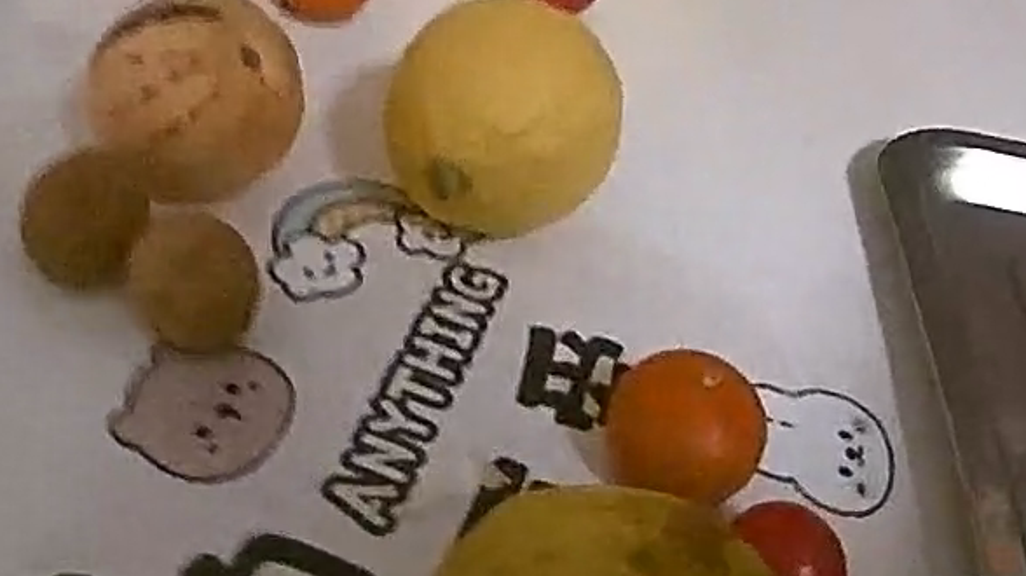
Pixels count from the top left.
Input: To slide the orange near x=690, y=423 toward the brown round fruit near x=194, y=273, which way do I push it, left or right, from the camera's view?
Output: Left
Input: In a Cartesian frame with y pointing up over the image, would subtracting the y of the brown round fruit near x=194, y=273 from the y of the orange near x=690, y=423 give a negative or positive number?
Output: Negative
Input: If the brown round fruit near x=194, y=273 were pushed directly away from the orange near x=690, y=423, would it move to the left or right in the image?
Output: Left
Input: Taking image rows numbered from the top, is the row of the brown round fruit near x=194, y=273 minus the row of the orange near x=690, y=423 positive or negative?
Output: Negative
